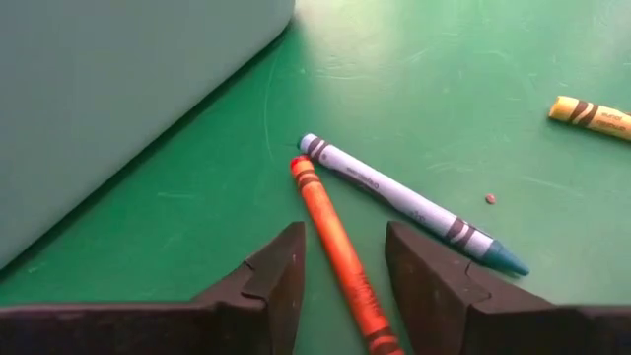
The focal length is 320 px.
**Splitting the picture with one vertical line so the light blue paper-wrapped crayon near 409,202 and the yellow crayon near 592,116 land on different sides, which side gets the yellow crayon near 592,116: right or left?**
Right

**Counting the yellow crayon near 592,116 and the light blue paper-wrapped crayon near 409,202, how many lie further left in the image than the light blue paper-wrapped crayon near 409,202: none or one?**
None

